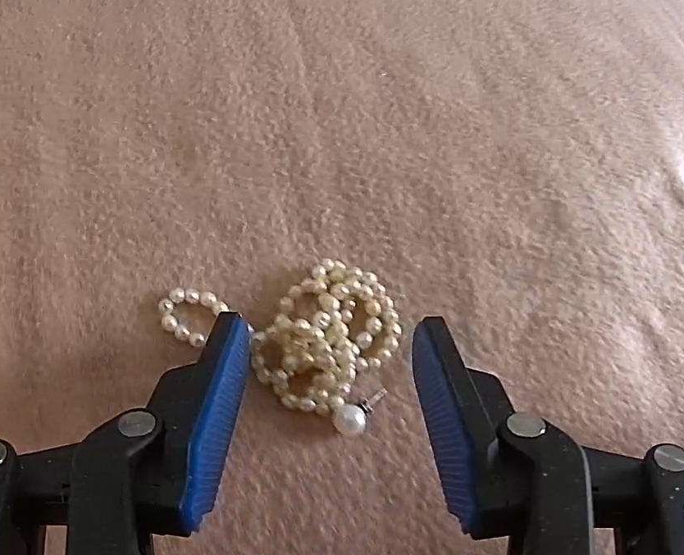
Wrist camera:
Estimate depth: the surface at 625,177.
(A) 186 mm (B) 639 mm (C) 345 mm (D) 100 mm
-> (A)
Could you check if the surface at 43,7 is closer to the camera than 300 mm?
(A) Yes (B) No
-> (A)
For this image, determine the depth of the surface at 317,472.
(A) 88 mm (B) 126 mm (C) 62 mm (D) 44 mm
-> (B)
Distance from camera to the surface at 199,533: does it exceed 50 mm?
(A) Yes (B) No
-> (A)
